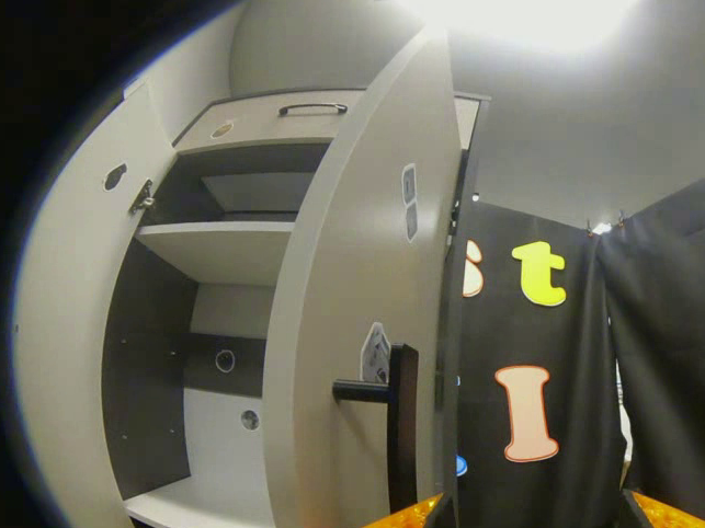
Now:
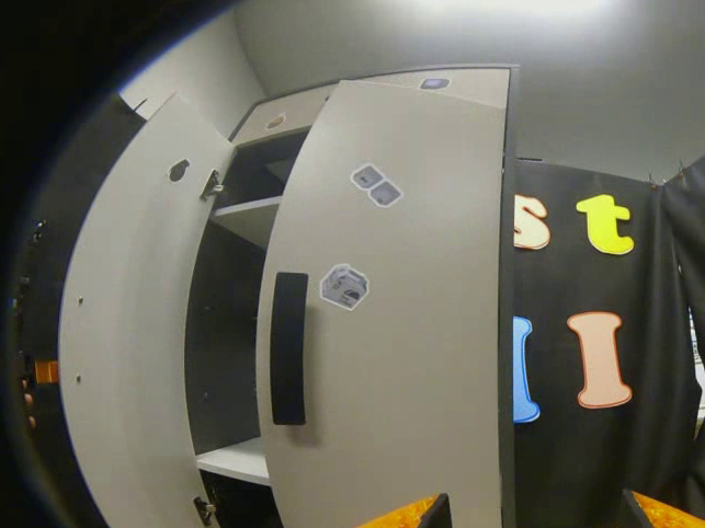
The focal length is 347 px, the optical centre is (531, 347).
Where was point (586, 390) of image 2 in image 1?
[512, 444]
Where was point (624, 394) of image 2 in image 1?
[550, 448]
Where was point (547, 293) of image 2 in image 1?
[475, 343]
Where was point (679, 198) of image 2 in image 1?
[615, 250]
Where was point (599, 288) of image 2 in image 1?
[528, 340]
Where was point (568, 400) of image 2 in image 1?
[495, 454]
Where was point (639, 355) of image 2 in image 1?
[566, 409]
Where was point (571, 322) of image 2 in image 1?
[499, 376]
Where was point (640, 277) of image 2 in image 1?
[570, 330]
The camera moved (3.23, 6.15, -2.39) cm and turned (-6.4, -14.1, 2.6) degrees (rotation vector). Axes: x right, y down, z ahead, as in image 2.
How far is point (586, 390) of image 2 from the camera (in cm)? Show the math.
Match in image 1: (512, 444)
Lens distortion: too large to triangulate
Estimated depth ≈ 94.8 cm
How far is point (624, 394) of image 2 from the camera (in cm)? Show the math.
Match in image 1: (550, 448)
Lens distortion: too large to triangulate
Estimated depth ≈ 97.2 cm
